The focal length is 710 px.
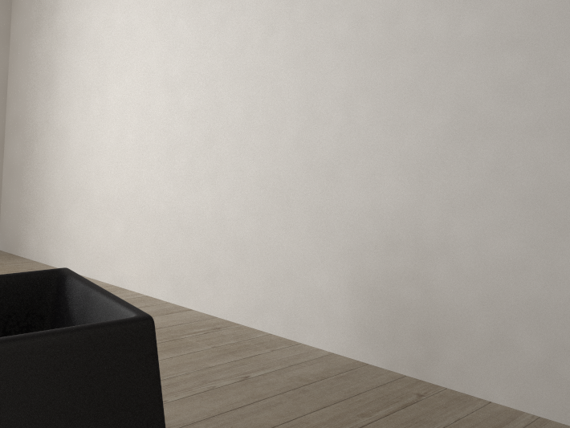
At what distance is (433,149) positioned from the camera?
308cm

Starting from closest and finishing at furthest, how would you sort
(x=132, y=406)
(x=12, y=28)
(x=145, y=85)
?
(x=132, y=406) < (x=145, y=85) < (x=12, y=28)

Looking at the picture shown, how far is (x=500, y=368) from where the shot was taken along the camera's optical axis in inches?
115

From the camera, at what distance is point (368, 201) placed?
10.8 feet

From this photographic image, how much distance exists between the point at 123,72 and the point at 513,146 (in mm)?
2535

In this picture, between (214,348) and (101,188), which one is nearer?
(214,348)

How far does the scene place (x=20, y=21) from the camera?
5.14 m

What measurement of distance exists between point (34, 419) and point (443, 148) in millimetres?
2145

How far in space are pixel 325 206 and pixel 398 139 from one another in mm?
503

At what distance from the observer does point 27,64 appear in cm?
509

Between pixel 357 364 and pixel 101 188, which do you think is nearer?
pixel 357 364

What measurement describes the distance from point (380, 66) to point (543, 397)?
1545 millimetres

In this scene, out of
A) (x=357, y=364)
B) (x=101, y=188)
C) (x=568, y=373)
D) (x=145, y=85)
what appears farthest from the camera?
(x=101, y=188)

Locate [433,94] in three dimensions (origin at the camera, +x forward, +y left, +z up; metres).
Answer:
(3.07, -0.64, 0.51)

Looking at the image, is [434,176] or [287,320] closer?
[434,176]

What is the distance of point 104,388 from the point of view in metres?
1.45

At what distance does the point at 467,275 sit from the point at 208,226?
1533 millimetres

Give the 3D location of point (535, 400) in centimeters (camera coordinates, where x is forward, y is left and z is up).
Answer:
(284, -97, -72)

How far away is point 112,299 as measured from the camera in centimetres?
163

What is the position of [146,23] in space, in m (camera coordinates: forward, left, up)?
(4.25, 0.84, 1.15)

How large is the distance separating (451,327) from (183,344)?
1.22 meters

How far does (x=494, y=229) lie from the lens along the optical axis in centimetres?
292

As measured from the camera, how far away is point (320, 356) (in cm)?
336
